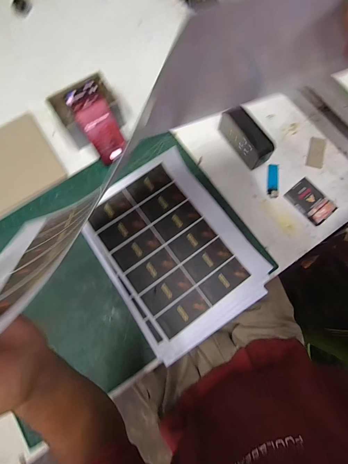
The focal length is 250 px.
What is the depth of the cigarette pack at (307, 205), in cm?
54.6
